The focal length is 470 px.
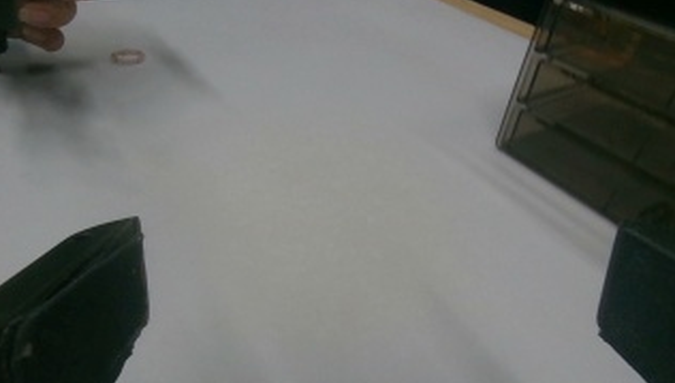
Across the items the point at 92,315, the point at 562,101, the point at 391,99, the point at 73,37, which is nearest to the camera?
the point at 92,315

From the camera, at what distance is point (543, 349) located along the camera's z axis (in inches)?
7.92

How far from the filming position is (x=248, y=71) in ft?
1.281

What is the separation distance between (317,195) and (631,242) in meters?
0.200

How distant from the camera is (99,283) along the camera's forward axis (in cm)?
7.2

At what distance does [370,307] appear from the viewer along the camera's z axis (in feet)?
0.693

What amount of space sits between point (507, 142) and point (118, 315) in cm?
28.7

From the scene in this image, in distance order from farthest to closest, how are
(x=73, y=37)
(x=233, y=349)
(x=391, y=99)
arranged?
(x=73, y=37), (x=391, y=99), (x=233, y=349)

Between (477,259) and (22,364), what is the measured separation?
0.216m

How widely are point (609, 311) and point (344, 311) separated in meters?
0.135

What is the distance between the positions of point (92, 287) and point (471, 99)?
1.154 feet

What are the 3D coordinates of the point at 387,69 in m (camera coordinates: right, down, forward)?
(0.043, -0.106, 0.411)

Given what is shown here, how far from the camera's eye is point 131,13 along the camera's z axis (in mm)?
477

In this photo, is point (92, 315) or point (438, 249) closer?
point (92, 315)

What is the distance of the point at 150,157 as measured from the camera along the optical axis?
287mm

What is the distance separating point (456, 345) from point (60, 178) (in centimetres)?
23.4

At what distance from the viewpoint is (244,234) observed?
242 mm

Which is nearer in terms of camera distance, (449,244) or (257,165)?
(449,244)

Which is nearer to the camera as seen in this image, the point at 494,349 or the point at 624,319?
the point at 624,319

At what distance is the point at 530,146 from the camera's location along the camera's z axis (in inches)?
11.87

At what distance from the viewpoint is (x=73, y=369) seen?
0.215 ft

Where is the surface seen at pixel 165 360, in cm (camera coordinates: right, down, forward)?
(-7.0, 6.8, 18.3)

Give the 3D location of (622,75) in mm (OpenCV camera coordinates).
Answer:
(147, -59, 245)
